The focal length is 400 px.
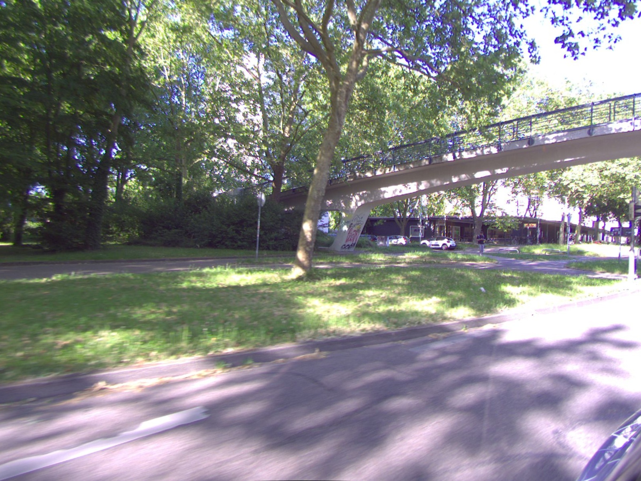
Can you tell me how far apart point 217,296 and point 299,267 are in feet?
12.7

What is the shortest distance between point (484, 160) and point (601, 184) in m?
36.4

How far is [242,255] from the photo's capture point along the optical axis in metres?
18.9

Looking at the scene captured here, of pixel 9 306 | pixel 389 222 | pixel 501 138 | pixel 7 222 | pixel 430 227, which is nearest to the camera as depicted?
pixel 9 306

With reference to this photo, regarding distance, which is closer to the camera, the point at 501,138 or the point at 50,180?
the point at 50,180

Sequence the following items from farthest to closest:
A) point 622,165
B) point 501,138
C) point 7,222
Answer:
point 622,165
point 7,222
point 501,138

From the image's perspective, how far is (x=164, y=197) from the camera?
31905mm

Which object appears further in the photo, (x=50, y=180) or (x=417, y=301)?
(x=50, y=180)

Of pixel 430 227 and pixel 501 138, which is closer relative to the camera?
pixel 501 138

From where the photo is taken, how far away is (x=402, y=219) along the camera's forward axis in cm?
5549

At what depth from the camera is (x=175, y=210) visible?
86.9 feet

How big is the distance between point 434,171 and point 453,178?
1099mm

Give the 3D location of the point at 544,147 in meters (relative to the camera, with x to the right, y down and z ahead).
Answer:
(9.84, -3.92, 17.87)

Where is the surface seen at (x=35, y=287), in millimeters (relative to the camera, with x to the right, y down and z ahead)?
(-6009, 958, 8138)

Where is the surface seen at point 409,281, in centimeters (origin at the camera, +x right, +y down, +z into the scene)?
(243, 109, 1099)

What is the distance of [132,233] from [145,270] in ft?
55.5

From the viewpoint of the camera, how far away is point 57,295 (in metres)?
7.34

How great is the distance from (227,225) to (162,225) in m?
6.00

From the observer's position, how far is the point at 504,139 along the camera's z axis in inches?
701

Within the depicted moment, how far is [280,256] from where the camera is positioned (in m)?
17.6

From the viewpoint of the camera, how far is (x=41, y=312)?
19.8 feet

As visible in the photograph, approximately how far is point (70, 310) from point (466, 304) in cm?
710

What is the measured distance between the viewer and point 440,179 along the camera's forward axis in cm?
2117
